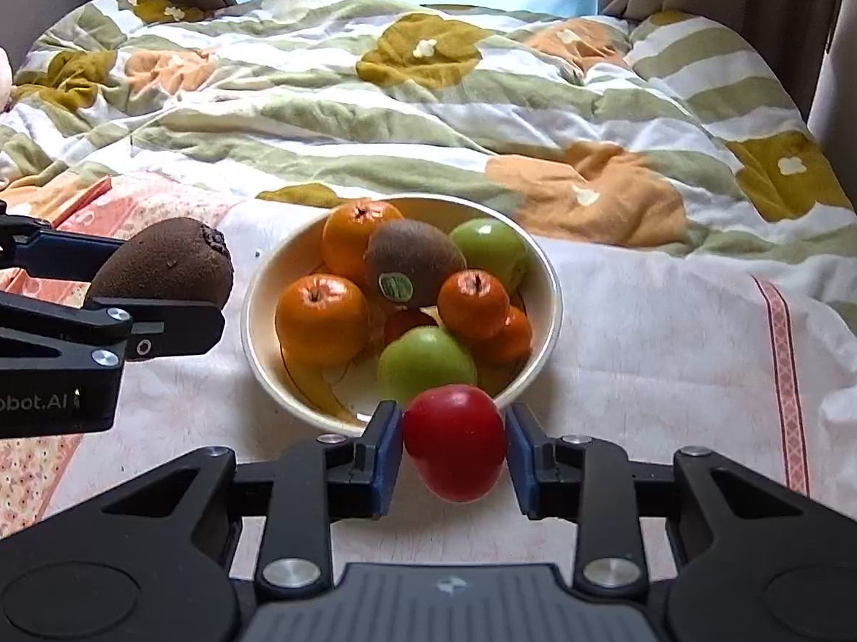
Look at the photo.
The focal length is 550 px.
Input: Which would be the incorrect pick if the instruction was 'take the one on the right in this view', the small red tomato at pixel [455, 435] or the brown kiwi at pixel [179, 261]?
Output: the brown kiwi
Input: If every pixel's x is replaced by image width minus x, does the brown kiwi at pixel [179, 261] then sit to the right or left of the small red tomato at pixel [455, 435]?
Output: right
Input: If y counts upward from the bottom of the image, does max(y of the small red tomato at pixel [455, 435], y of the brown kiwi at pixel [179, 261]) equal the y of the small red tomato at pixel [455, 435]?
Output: no
